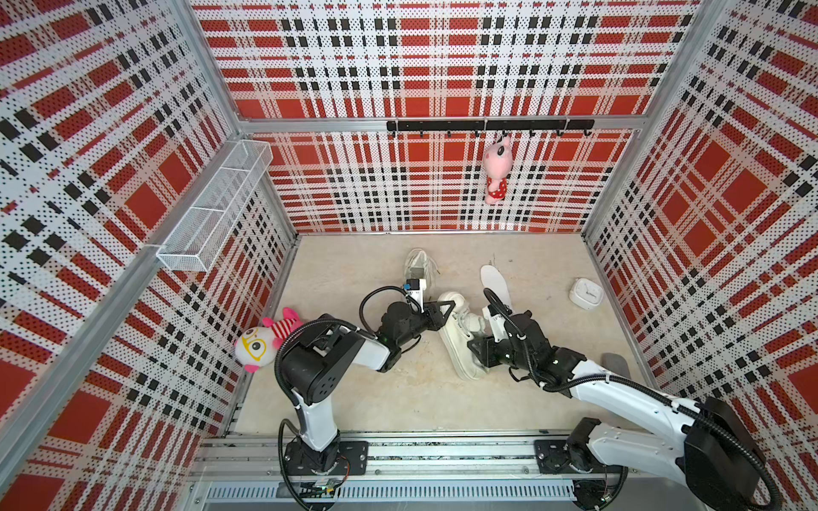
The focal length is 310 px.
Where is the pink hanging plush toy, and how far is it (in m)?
(496, 159), 0.914 m
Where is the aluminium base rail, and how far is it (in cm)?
(399, 474), 74.1 cm
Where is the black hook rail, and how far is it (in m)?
(474, 124), 0.902 m
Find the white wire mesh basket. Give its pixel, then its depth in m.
(194, 242), 0.699 m
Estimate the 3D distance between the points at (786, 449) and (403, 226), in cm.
115.5
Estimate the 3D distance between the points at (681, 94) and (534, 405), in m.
0.906
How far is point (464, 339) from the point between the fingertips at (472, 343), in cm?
2.5
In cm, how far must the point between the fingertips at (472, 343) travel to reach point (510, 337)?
19.7
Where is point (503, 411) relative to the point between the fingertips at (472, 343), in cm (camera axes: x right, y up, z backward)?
8.3, -18.1, 0.0
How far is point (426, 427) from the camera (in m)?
0.796
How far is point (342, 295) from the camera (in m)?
1.063
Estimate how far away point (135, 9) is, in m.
0.617
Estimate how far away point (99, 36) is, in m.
0.547
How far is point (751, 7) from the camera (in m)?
0.641
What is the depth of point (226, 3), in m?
0.714
